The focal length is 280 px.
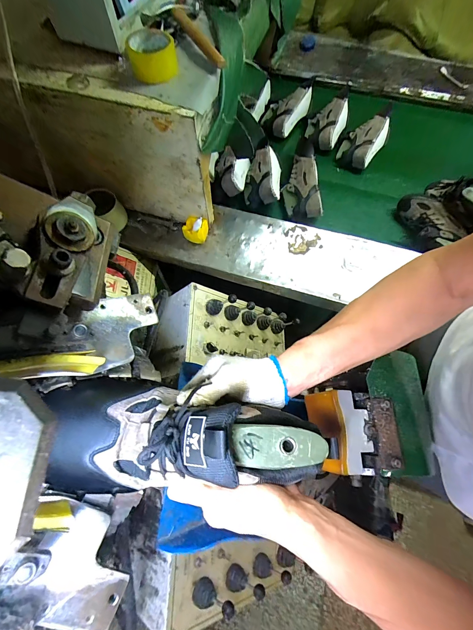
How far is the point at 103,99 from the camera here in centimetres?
57.4

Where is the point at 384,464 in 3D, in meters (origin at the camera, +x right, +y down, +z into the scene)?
(0.188, 0.191, 0.352)

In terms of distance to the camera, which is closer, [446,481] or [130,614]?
[130,614]

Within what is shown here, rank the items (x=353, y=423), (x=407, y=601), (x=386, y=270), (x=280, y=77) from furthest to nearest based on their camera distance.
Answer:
(x=280, y=77), (x=386, y=270), (x=353, y=423), (x=407, y=601)

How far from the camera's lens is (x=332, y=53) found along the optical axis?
49.45 inches

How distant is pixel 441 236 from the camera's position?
2.707 feet

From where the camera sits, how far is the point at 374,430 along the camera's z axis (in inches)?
14.26

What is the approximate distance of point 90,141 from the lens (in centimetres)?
69.1

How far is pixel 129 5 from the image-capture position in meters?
0.605

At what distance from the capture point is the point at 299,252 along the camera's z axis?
0.842 m

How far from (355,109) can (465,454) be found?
4.048ft

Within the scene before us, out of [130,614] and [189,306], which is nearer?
[130,614]

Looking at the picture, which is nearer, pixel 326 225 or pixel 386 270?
pixel 386 270

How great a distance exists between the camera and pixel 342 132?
3.576 feet

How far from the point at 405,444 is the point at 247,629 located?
3.970ft

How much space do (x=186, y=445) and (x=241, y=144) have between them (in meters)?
0.843

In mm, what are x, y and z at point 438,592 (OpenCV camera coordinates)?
(186, 255, 254)

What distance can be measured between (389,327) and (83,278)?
35.2cm

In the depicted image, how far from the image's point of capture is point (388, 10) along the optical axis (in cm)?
146.6

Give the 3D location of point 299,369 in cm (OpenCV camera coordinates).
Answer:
(7.6, 6.7, 33.6)

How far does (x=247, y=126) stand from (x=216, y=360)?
0.711m

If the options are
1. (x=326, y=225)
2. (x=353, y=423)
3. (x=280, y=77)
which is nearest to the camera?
(x=353, y=423)

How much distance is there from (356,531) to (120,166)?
0.879 meters
